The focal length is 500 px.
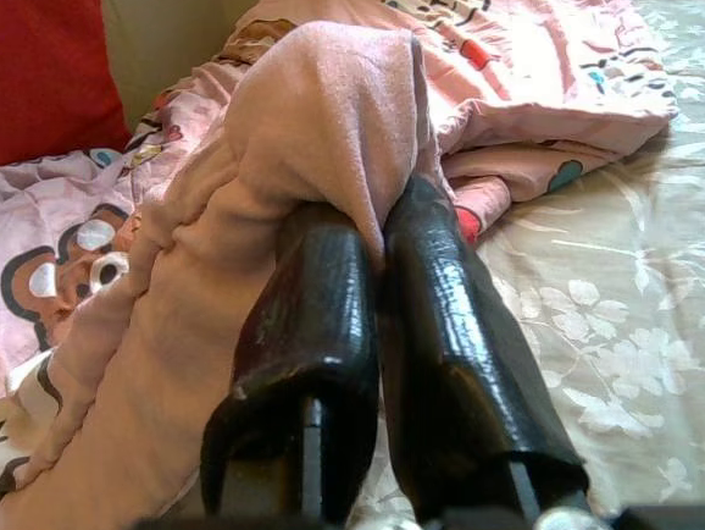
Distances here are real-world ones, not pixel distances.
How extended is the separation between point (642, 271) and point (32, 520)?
1.647ft

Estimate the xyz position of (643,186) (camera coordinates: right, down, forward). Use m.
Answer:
(0.324, -0.088, 0.538)

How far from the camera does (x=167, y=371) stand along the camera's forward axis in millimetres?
127

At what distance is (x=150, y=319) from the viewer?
12.5 cm

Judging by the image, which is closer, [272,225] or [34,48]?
[272,225]

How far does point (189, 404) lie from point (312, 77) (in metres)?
0.091

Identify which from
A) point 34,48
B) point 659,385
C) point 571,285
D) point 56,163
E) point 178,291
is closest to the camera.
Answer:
point 178,291

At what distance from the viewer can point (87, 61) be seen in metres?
0.627

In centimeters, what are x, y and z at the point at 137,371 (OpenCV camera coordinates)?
(-6.2, 3.1, 13.8)

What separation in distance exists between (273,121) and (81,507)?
194 millimetres

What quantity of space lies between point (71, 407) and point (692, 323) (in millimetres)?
472

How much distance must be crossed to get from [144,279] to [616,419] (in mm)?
374

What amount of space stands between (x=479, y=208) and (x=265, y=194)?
42.7cm

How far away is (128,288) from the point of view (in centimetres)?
14.2

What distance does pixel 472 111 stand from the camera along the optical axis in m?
0.484

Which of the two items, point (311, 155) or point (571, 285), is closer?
point (311, 155)

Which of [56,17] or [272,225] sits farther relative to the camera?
[56,17]

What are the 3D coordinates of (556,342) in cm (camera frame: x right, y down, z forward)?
(17.7, 6.8, 42.1)

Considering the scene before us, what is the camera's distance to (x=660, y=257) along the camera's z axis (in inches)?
18.65

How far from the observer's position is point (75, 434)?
212mm

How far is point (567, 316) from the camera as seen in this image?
43.8 centimetres

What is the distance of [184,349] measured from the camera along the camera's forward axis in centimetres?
12.1

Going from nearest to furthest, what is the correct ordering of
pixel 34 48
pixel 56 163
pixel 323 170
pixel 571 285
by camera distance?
pixel 323 170 < pixel 571 285 < pixel 34 48 < pixel 56 163
